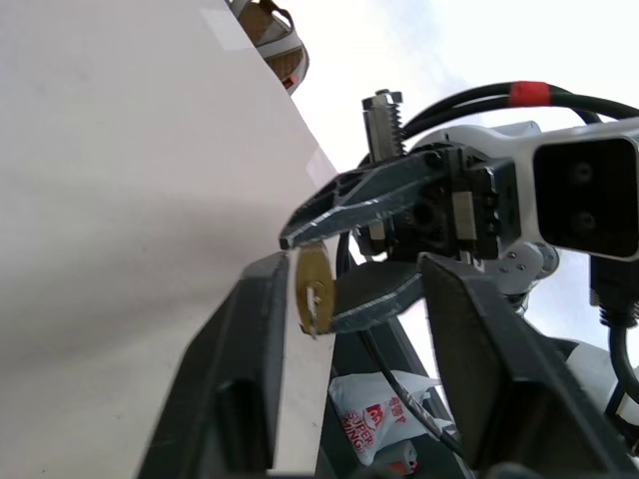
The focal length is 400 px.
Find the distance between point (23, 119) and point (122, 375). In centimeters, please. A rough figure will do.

15

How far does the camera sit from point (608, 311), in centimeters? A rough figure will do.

15

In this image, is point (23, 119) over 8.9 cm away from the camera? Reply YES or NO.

YES

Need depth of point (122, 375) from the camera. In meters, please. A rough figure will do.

0.19

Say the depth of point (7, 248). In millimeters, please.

174

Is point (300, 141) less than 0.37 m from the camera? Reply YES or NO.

NO

